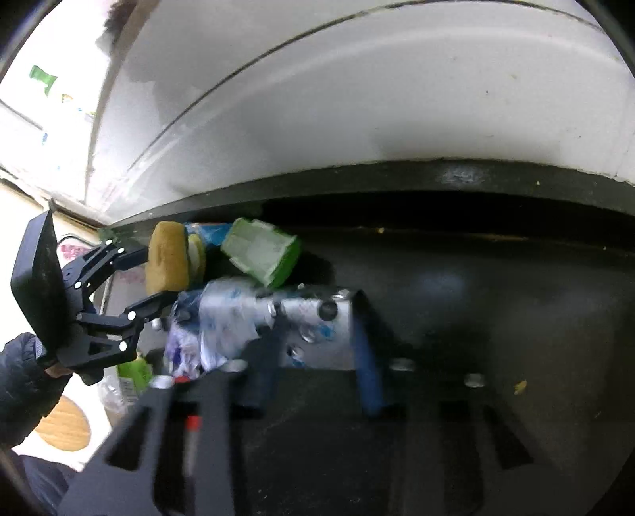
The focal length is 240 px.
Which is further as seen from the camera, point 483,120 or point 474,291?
point 474,291

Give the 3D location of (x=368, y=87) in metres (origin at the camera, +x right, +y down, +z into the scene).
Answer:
(0.018, -0.063, 0.071)

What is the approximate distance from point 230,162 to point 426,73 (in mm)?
129

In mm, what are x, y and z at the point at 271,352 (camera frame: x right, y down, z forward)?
(-19, 36, 91)

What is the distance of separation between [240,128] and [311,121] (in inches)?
1.61

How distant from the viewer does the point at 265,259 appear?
0.155 m

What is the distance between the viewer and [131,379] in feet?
0.669

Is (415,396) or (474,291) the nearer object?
(415,396)

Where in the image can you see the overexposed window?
(23,119)

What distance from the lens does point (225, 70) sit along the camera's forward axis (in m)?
0.072

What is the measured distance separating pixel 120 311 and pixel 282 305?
480 millimetres

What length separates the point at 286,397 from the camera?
139 millimetres

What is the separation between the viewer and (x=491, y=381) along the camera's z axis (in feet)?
0.288

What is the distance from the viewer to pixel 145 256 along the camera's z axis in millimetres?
201

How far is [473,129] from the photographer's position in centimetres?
7.1

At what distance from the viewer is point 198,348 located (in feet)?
0.555

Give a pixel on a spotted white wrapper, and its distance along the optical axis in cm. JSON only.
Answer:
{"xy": [310, 330], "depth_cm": 12.2}

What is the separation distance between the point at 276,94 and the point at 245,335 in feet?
0.431
